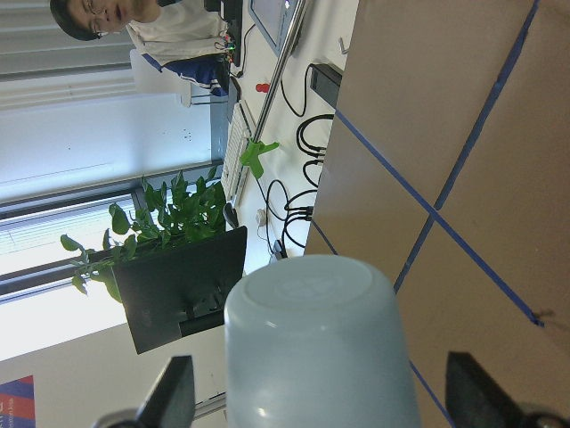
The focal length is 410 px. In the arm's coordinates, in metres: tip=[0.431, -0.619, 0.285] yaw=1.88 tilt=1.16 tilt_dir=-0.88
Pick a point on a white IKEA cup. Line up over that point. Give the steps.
White IKEA cup: at (317, 356)
Where the gripper would land: right of the picture
Offset right in the picture ≈ 0.027 m, after correcting for the viewing angle (in raw pixels, the point is left of the landing spot)
Offset up in the picture ≈ 0.036 m
Picture right, in the arm's axes = (cos(yaw), sin(yaw)) = (cos(1.88), sin(1.88)) = (-0.304, 0.953)
Picture up, in the arm's axes = (-sin(yaw), cos(yaw)) = (-0.953, -0.304)
Move = offset right × picture right + offset up × picture up = 0.027 × (-0.304, 0.953) + 0.036 × (-0.953, -0.304) = (-0.043, 0.015) m
Goal = tip + move = (0.431, -0.619) + (-0.043, 0.015) = (0.388, -0.604) m
Length of the move = √((-0.043)² + 0.015²) = 0.046 m
Lined up before the move (within 0.02 m)? 0.046 ≥ 0.02, so no
